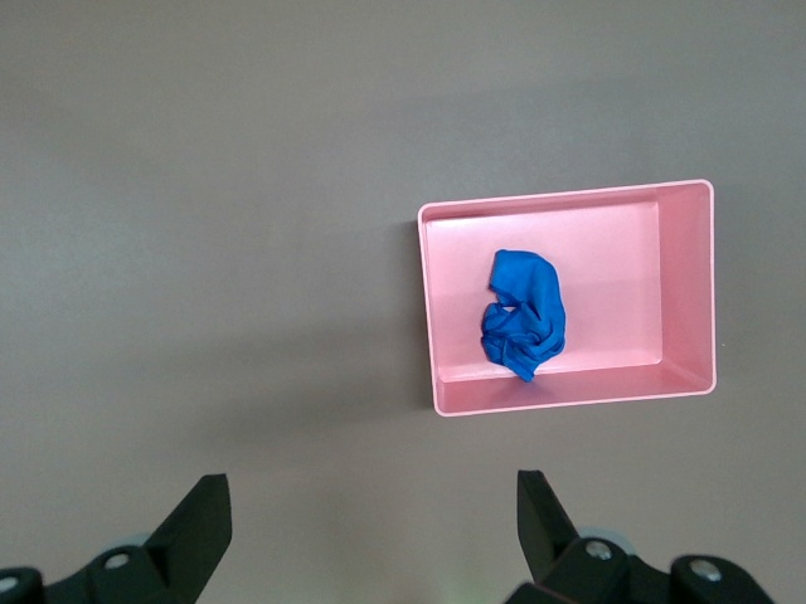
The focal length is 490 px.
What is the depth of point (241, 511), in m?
0.69
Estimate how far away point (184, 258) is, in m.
0.64
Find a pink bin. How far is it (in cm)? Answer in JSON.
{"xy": [627, 248], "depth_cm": 62.6}
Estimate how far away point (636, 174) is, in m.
0.61
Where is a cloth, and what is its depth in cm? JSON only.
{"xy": [524, 324], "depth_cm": 62.4}
